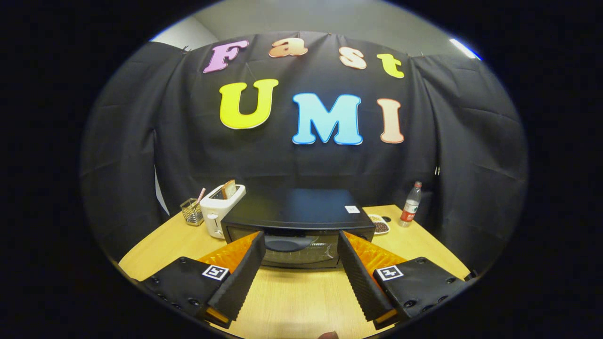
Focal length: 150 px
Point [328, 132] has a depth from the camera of 29.8 inches.
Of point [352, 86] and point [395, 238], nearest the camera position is point [395, 238].
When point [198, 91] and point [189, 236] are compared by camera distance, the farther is point [198, 91].
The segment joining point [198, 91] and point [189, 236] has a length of 36.8 inches.
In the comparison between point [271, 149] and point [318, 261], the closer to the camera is point [318, 261].
